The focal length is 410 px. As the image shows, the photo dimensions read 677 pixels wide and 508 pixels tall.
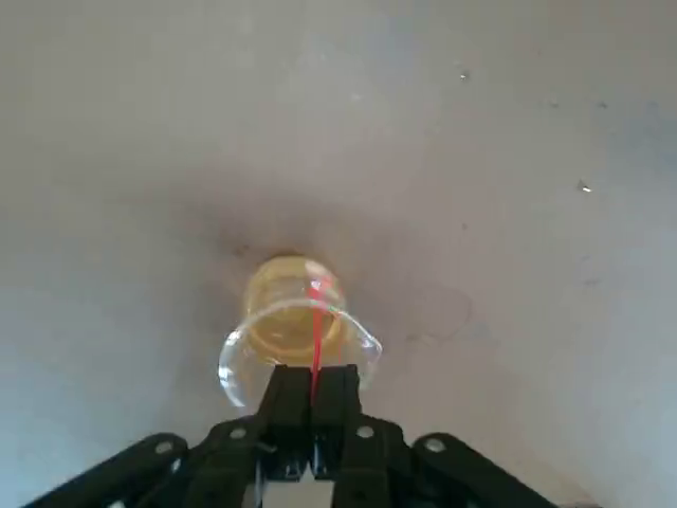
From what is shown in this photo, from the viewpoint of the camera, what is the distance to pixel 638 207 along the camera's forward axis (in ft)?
1.023

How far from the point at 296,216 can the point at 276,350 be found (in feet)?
0.302

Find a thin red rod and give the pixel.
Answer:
(315, 336)

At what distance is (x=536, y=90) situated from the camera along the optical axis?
0.276 metres

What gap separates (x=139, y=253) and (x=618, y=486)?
0.482m

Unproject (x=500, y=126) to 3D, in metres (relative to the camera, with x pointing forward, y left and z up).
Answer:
(0.280, -0.109, 0.091)

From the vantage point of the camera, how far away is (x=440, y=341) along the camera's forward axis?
32.4 centimetres

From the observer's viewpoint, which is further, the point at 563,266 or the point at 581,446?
the point at 581,446

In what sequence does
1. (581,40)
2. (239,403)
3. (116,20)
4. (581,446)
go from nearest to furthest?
(239,403)
(116,20)
(581,40)
(581,446)

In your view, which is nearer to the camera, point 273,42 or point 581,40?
point 273,42

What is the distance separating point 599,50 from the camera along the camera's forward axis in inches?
10.78

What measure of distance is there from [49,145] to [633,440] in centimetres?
53.2

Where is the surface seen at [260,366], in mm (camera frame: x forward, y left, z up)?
(252, 50, -67)

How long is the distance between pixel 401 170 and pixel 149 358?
22.5 cm

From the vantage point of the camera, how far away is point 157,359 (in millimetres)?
299

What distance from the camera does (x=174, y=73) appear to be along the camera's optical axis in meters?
0.246

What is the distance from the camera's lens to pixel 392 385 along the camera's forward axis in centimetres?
33.1

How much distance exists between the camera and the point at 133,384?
0.302m
